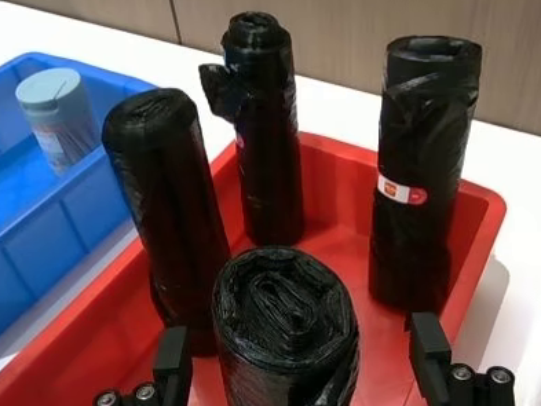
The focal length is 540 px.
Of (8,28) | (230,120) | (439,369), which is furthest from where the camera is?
(8,28)

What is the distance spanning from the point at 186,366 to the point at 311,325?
0.038 meters

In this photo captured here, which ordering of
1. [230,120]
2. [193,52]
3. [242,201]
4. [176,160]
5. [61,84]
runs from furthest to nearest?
[193,52] → [61,84] → [242,201] → [230,120] → [176,160]

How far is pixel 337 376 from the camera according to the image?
147 millimetres

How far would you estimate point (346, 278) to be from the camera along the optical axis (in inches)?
14.13

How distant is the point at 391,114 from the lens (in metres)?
0.260

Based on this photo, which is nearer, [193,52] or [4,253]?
[4,253]

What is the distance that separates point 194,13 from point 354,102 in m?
0.207

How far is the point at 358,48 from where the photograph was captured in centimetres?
49.7

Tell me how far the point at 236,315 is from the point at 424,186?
155 millimetres

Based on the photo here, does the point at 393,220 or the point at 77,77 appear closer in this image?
the point at 393,220

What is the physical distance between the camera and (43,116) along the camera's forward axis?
0.408 m

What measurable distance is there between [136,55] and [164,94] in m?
0.408

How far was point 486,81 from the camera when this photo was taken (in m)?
0.451

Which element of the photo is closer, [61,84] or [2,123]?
[61,84]

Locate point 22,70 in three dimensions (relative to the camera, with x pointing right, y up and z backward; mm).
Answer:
(-219, 117, -477)

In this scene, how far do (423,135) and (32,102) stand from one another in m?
0.290

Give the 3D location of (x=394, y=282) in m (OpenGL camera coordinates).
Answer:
(0.073, -0.047, -0.320)

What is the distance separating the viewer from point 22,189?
45.8 cm

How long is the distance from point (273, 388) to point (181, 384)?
2.5cm

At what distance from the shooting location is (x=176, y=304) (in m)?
0.295

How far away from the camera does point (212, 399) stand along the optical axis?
0.310m

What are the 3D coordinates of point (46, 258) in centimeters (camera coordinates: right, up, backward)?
(-14.8, -3.6, -36.4)
